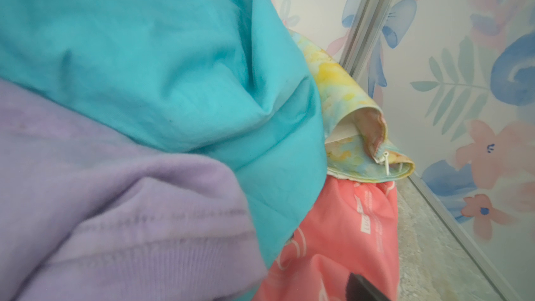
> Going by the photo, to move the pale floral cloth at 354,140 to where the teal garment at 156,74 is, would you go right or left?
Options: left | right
left
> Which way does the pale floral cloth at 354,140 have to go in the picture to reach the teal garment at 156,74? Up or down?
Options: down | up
up
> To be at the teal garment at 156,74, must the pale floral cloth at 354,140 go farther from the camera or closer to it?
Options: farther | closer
closer
